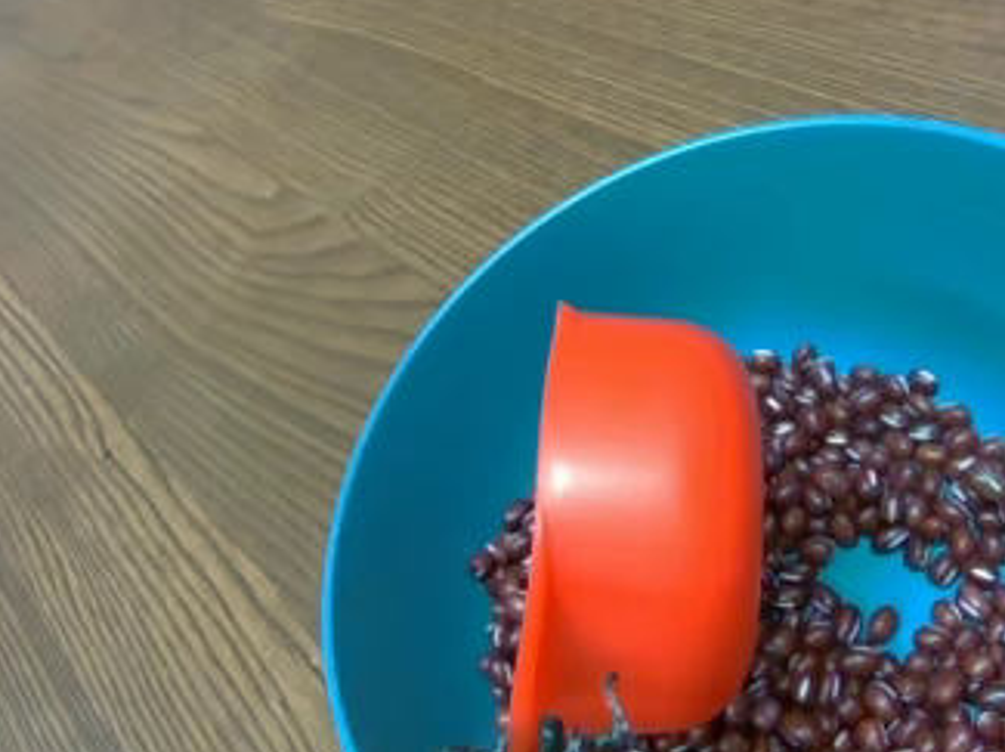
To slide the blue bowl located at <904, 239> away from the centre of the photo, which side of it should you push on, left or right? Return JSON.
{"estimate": "left"}
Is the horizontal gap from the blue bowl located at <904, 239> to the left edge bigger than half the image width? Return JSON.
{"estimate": "yes"}
